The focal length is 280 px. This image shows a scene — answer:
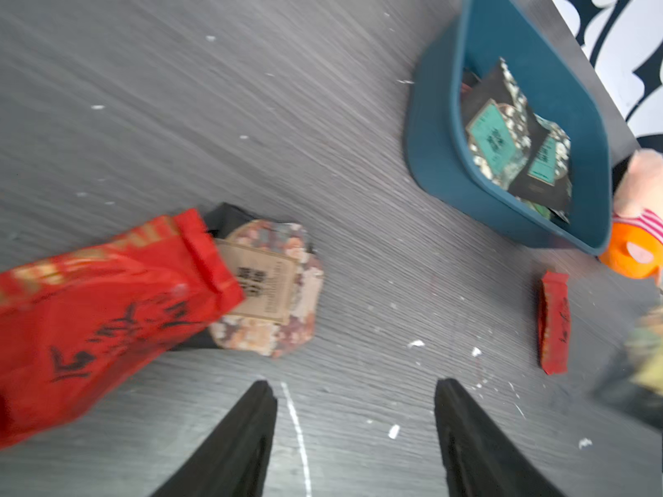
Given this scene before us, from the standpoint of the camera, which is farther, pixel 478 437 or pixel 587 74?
pixel 587 74

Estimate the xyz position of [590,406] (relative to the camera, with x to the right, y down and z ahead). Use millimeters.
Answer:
(339, 193, 348)

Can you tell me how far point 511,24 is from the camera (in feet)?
0.756

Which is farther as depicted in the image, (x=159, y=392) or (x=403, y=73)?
(x=403, y=73)

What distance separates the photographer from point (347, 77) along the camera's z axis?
8.44 inches

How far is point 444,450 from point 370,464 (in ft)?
0.446

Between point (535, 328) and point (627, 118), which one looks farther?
point (627, 118)

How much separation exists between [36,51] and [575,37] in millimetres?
692

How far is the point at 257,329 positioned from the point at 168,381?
0.157 ft

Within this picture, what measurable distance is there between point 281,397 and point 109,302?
0.339 feet

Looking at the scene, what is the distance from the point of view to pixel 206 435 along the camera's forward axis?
15.4 cm

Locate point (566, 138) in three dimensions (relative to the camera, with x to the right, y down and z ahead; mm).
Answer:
(254, -111, 282)

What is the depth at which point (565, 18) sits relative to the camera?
430 mm

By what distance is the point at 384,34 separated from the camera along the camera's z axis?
0.237 metres

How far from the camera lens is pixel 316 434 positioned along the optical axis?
181mm

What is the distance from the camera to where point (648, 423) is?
15.2 centimetres

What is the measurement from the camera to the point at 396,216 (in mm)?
226
